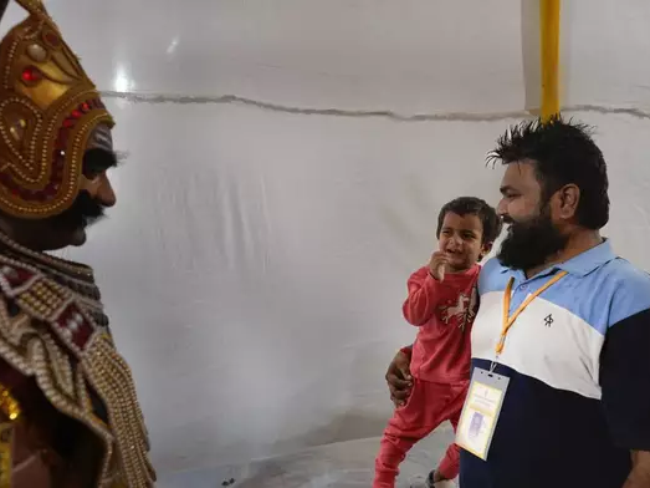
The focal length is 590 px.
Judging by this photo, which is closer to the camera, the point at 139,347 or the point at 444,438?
the point at 139,347

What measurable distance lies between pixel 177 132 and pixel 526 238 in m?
1.16

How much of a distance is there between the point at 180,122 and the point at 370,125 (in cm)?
64

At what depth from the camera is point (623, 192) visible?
86.0 inches

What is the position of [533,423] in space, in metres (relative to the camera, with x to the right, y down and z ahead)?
(0.36, 0.31, 1.00)

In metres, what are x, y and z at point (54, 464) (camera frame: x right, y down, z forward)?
(-0.33, 0.27, 0.73)

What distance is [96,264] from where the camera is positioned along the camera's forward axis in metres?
1.74

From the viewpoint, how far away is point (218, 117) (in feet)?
6.12

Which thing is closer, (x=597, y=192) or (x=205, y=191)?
(x=597, y=192)

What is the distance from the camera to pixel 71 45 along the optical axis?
5.56 ft

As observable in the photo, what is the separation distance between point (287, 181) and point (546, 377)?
3.82 ft

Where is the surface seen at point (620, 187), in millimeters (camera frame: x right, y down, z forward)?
(1120, -214, 2183)

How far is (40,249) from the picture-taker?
79 cm

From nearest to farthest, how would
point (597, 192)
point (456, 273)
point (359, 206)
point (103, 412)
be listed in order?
point (103, 412) → point (597, 192) → point (456, 273) → point (359, 206)

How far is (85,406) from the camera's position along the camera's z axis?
712 mm

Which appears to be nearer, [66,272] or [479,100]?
[66,272]

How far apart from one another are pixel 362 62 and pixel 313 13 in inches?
9.0

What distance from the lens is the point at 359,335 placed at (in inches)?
81.4

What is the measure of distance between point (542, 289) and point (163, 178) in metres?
1.20

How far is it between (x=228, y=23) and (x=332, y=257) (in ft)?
2.70

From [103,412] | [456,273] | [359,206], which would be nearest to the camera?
[103,412]

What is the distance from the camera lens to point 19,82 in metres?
0.72

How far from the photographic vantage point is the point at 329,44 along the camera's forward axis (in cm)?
195
